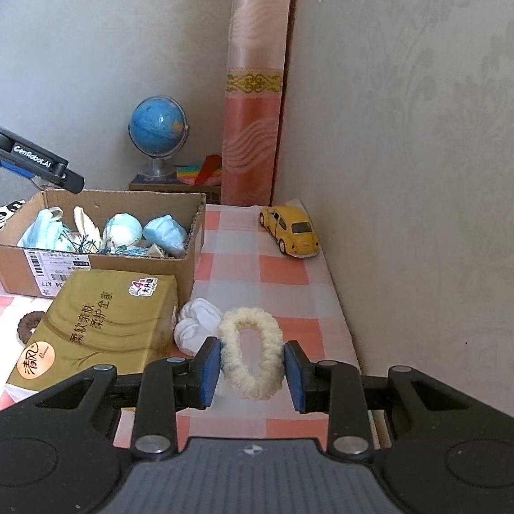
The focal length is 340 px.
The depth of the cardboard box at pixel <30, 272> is 28.7 centimetres.
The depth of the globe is 99.0 centimetres.
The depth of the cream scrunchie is 13.1 centimetres.
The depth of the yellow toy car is 41.6 centimetres.
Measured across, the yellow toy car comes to 5.1 centimetres.
